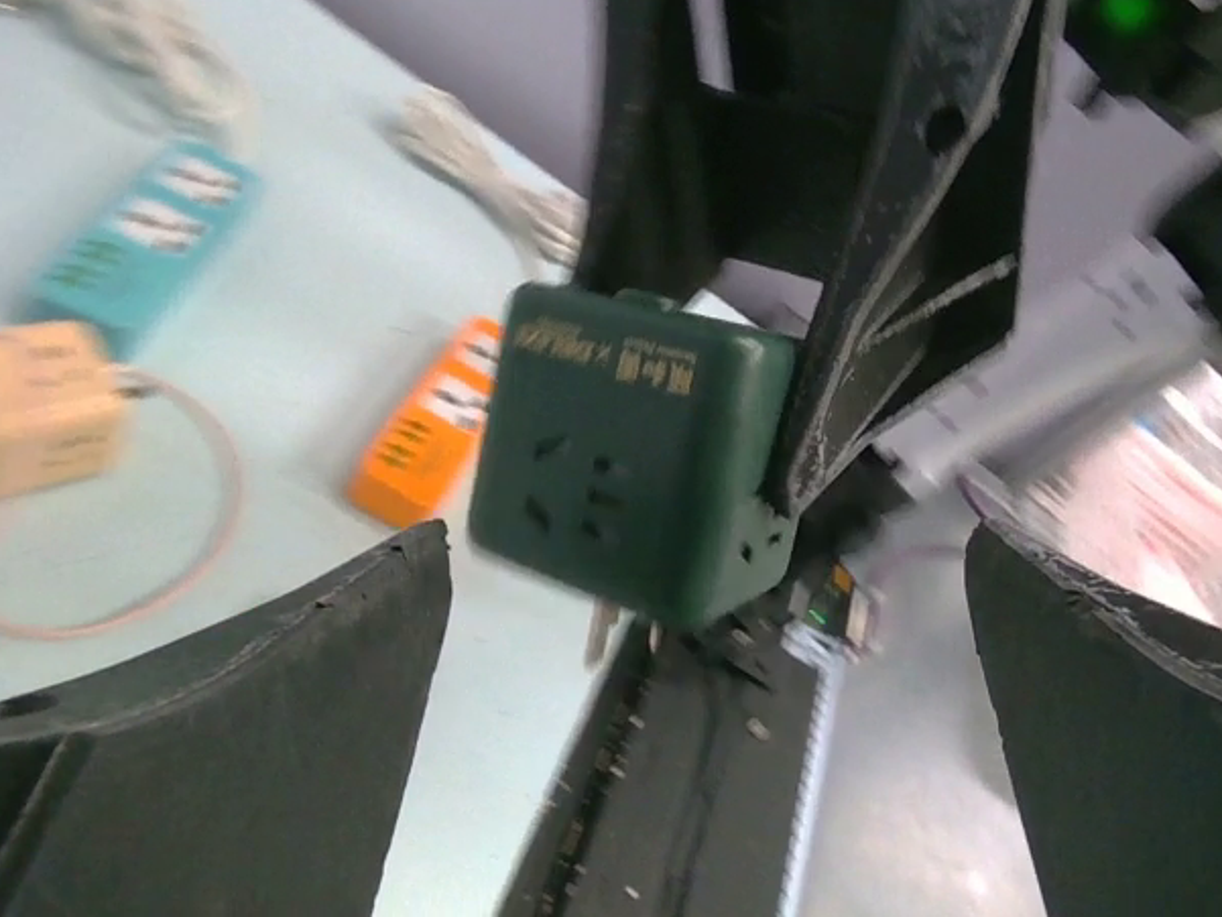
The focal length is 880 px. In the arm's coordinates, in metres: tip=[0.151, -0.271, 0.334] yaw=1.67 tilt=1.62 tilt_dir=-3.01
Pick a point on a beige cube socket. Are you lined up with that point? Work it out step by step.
Beige cube socket: pixel (29, 393)
Going straight down, the gripper lands at: (655, 593)
Gap right in the image ≈ -0.180 m
Gap up in the image ≈ 0.178 m
Image right, in the arm's axes = (cos(yaw), sin(yaw)) = (cos(1.67), sin(1.67)) = (-0.099, 0.995)
Image up, in the arm's axes = (-sin(yaw), cos(yaw)) = (-0.995, -0.099)
Move = gap right × image right + gap up × image up = -0.180 × (-0.099, 0.995) + 0.178 × (-0.995, -0.099) = (-0.159, -0.197) m
New position = tip + move = (0.151, -0.271) + (-0.159, -0.197) = (-0.008, -0.468) m
Length of the move = √((-0.159)² + (-0.197)²) = 0.253 m
Lined up (within 0.02 m)? 0.253 ≥ 0.02, so no
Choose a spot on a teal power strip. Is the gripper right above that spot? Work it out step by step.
Teal power strip: pixel (114, 285)
Going straight down, the gripper lands at: (655, 593)
Gap right in the image ≈ -0.187 m
Gap up in the image ≈ 0.276 m
Image right, in the arm's axes = (cos(yaw), sin(yaw)) = (cos(1.67), sin(1.67)) = (-0.099, 0.995)
Image up, in the arm's axes = (-sin(yaw), cos(yaw)) = (-0.995, -0.099)
Move = gap right × image right + gap up × image up = -0.187 × (-0.099, 0.995) + 0.276 × (-0.995, -0.099) = (-0.256, -0.213) m
New position = tip + move = (0.151, -0.271) + (-0.256, -0.213) = (-0.105, -0.484) m
Length of the move = √((-0.256)² + (-0.213)²) = 0.333 m
Lined up (within 0.02 m)? 0.333 ≥ 0.02, so no
